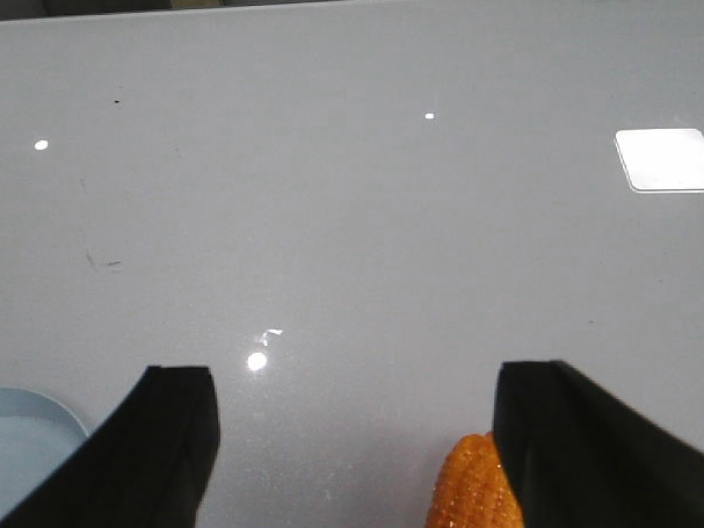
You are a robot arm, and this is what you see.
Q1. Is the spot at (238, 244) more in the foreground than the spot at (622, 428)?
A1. No.

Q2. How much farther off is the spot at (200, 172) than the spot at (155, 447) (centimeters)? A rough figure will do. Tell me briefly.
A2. Around 42 cm deeper.

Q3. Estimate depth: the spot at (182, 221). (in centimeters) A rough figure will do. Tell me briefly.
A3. Close to 47 cm.

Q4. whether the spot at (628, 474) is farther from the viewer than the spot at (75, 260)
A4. No.

